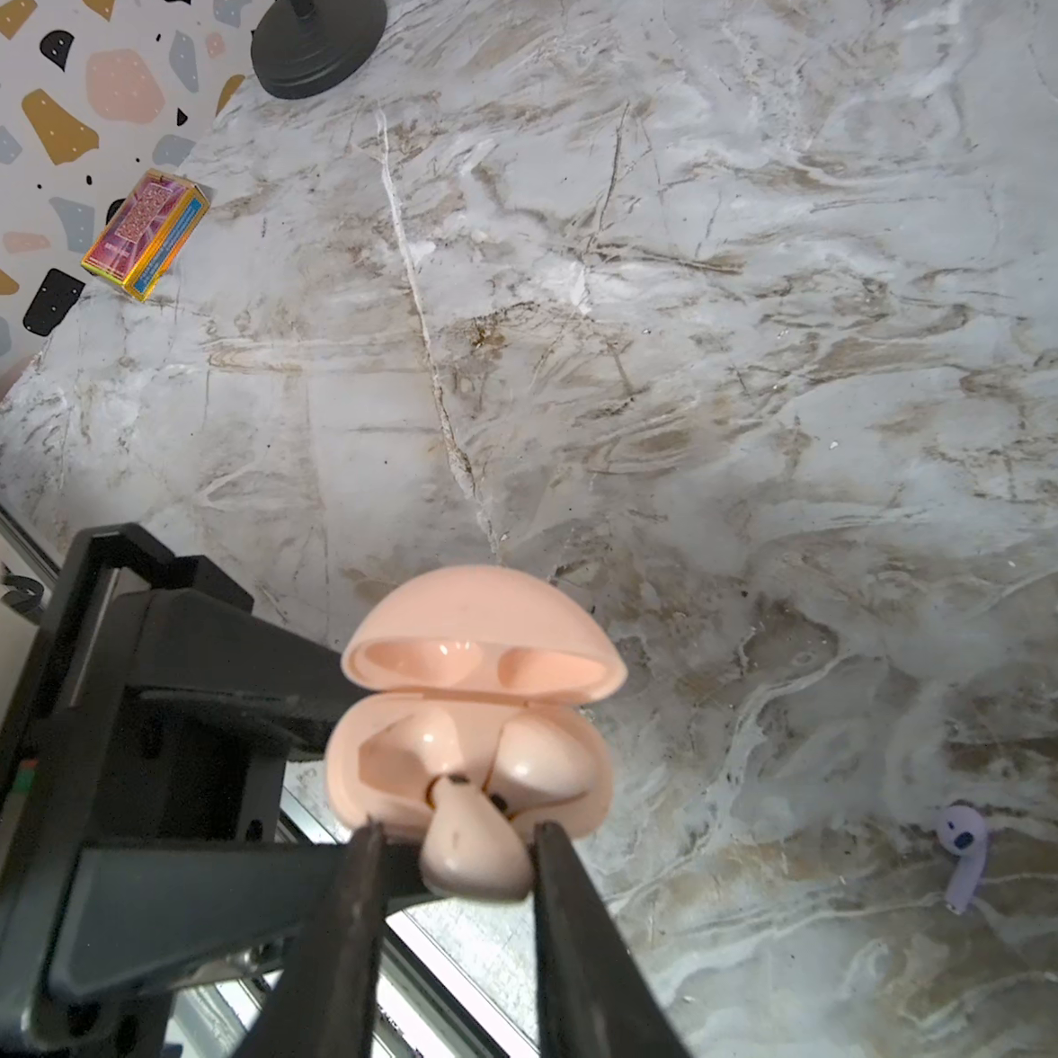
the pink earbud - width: 1.5 cm
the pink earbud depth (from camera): 8.6 cm
